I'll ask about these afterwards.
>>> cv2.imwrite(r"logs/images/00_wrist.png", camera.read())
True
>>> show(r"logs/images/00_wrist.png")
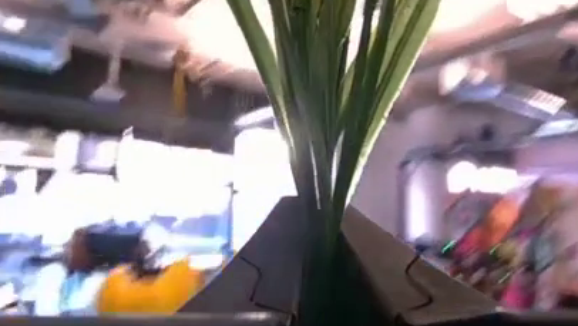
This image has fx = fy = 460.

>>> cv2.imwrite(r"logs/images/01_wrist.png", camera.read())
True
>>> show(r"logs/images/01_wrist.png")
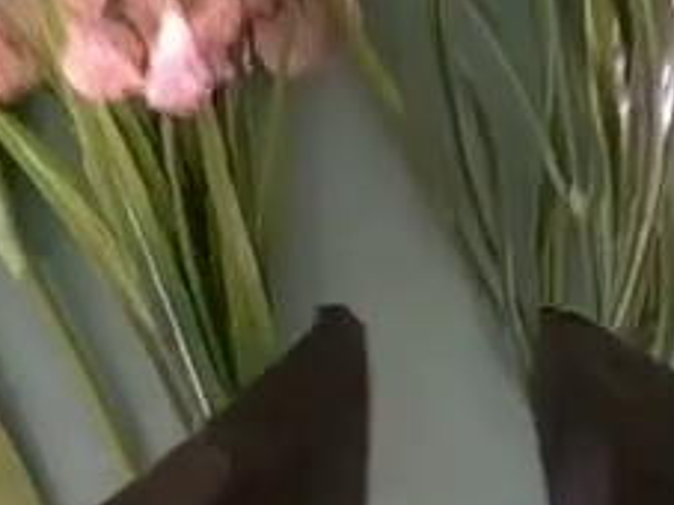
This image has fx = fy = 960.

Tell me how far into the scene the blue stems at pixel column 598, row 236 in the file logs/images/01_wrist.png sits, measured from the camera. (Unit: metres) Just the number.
0.17
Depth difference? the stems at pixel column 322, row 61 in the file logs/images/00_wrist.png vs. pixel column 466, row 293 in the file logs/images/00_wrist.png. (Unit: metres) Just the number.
0.03
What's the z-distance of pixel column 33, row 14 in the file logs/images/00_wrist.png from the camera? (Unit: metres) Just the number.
3.32
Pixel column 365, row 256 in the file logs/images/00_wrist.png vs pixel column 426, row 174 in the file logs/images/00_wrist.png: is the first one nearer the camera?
yep
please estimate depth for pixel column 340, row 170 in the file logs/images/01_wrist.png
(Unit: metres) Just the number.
0.20
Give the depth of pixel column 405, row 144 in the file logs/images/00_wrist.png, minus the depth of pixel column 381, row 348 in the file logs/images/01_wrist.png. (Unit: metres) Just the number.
4.10
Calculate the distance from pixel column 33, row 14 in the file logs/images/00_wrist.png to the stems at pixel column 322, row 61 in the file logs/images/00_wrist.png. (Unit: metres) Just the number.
3.89
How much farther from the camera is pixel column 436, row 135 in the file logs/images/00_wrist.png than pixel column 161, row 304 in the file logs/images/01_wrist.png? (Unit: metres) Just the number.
4.03
